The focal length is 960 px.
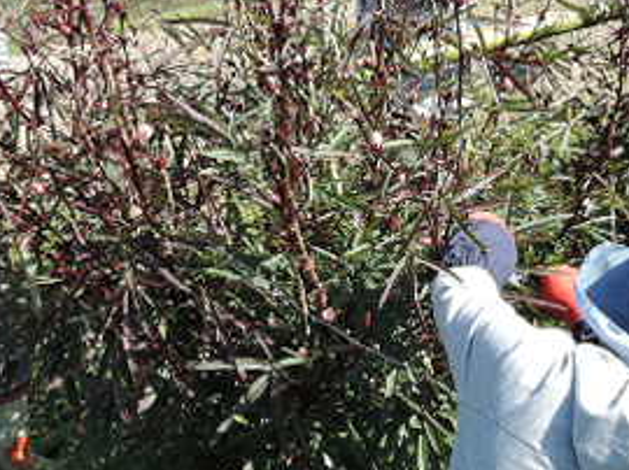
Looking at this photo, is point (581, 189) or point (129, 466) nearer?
point (581, 189)

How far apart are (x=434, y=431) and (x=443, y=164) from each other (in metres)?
0.63

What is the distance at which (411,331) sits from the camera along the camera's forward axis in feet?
6.46

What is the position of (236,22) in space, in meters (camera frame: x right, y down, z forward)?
(-0.15, -0.43, 1.94)

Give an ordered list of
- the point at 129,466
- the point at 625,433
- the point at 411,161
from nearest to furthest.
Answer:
the point at 625,433 < the point at 411,161 < the point at 129,466

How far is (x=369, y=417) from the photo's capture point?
2.09m

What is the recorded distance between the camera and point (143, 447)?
91.2 inches

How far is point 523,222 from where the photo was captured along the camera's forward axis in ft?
6.67

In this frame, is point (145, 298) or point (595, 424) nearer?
point (595, 424)

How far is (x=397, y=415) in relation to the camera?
2057 mm

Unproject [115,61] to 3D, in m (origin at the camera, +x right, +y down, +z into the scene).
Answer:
(-0.37, -0.32, 1.83)

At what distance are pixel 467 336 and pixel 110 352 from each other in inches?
32.8

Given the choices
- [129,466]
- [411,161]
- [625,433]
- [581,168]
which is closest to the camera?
[625,433]

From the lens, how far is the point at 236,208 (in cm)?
199

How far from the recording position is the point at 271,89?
1.77 meters

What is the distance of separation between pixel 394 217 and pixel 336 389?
0.43 m

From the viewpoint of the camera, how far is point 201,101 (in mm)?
1994

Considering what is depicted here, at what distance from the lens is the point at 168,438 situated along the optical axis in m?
2.23

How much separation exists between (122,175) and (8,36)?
374mm

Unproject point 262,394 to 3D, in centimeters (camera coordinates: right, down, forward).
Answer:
(-10, 33, 202)

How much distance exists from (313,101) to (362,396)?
657 millimetres

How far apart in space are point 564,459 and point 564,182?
92 cm
